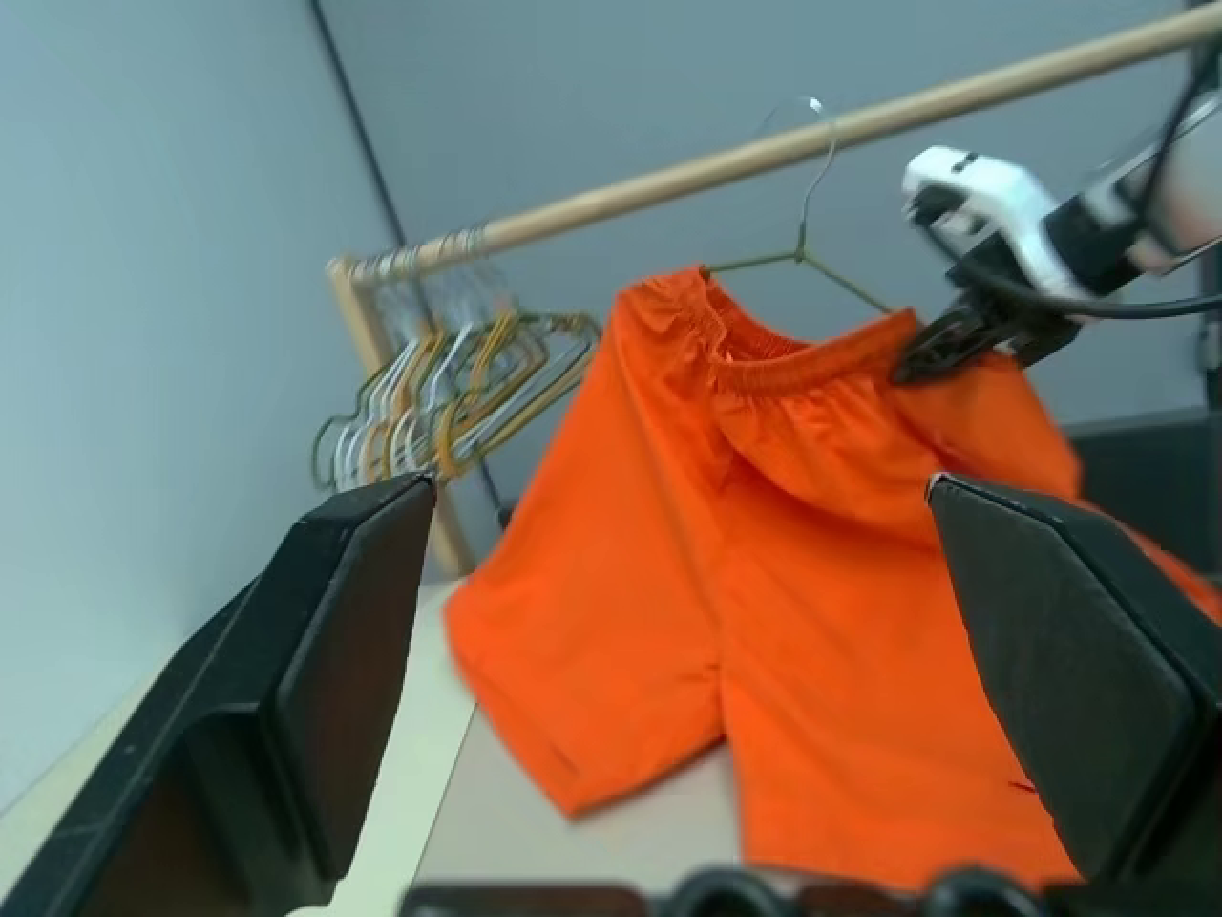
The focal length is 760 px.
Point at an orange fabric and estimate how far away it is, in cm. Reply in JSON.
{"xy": [718, 568], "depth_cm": 47.1}
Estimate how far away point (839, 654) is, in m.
0.428
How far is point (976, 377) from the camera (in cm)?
41.1
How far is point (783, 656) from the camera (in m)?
0.432
